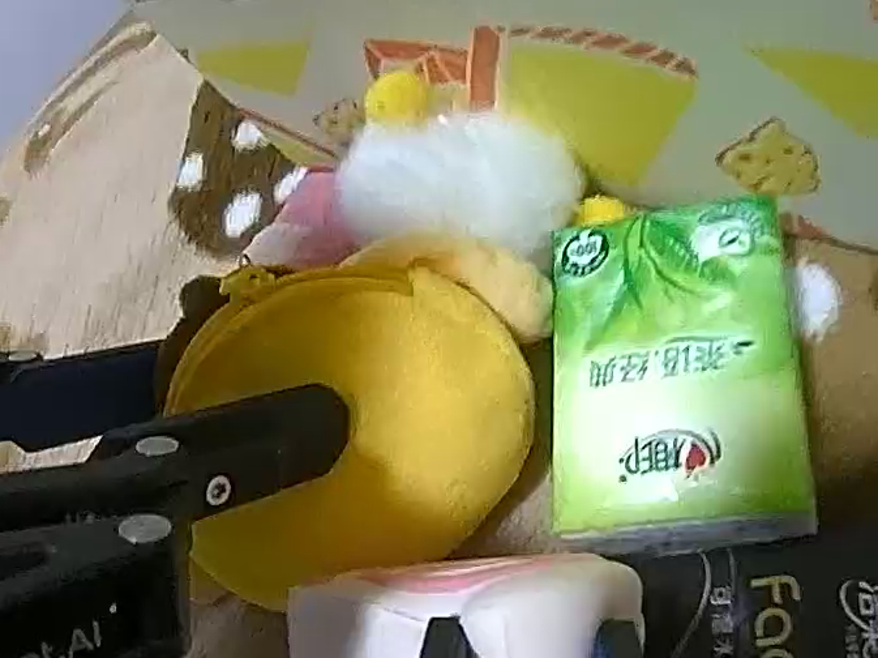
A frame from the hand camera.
Which side of the green tissue pack needs a block so the yellow plush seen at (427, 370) can't slide sideways into it, left or right, from the camera's view? Answer: left
Viewing this photo the right way up, on which side of the yellow plush does the green tissue pack appear: right or left? Answer: right
If the wrist turned the camera toward the cardboard box seen at (724, 16), would it be turning right or left? Answer: right
